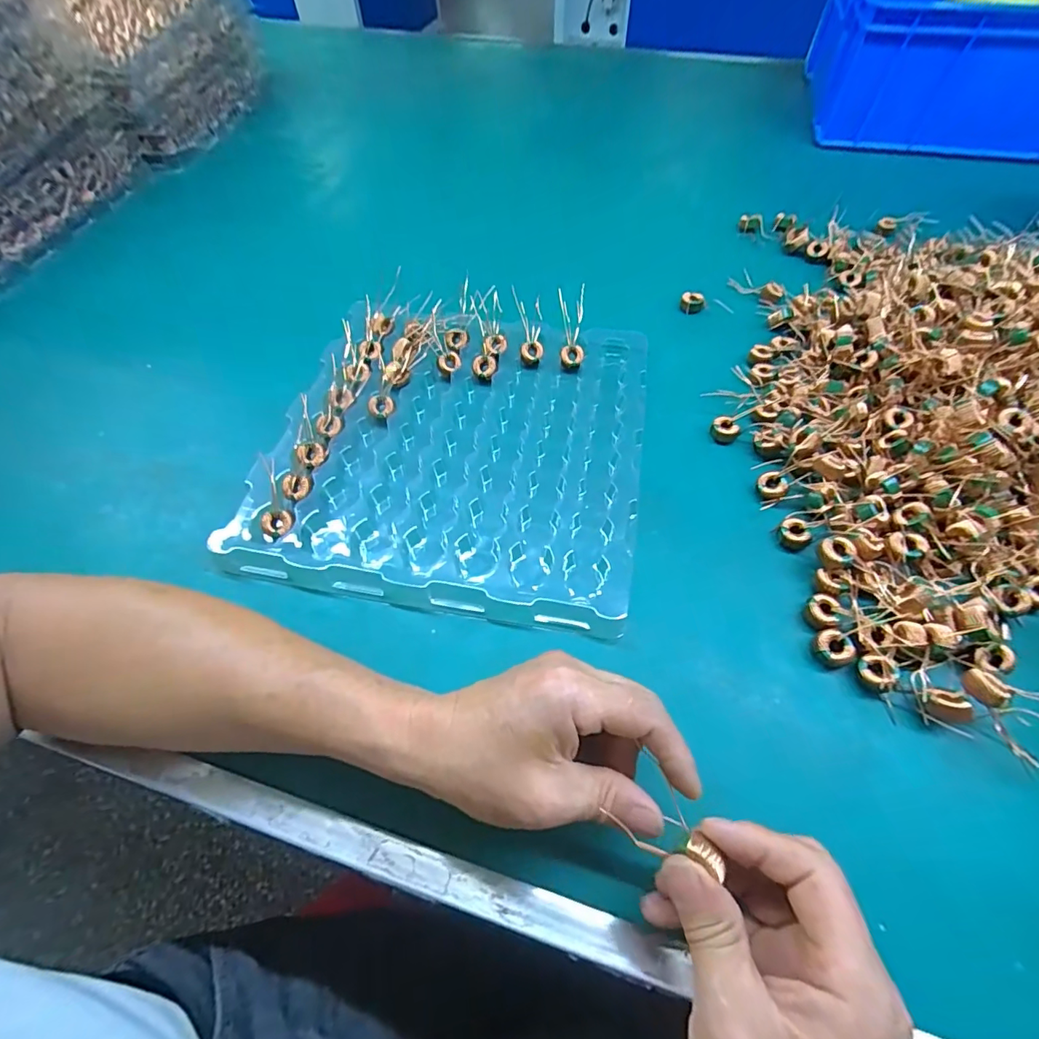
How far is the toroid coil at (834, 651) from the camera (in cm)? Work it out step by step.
Endpoints: (812, 648), (856, 648)
Actual size ≈ 2.7 cm
Apparent size = 856 − 812 = 44 px
Focal length ≈ 490 px
Depth = focal length × actual size / apparent size = 490 × 2.7 / 44 = 30.1 cm
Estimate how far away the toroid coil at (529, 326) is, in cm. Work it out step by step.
Endpoints: (513, 288), (522, 365)
Actual size ≈ 7.2 cm
Apparent size = √((522 − 513)² + (365 − 288)²) = 78 px
Depth = focal length × actual size / apparent size = 490 × 7.2 / 78 = 45.2 cm
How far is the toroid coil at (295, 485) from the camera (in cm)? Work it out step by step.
Endpoints: (281, 486), (312, 486)
Actual size ≈ 2.4 cm
Apparent size = 312 − 281 = 31 px
Depth = focal length × actual size / apparent size = 490 × 2.4 / 31 = 37.9 cm
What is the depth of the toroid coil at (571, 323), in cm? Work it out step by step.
Endpoints: (562, 289), (564, 370)
Actual size ≈ 7.4 cm
Apparent size = √((564 − 562)² + (370 − 289)²) = 81 px
Depth = focal length × actual size / apparent size = 490 × 7.4 / 81 = 44.8 cm
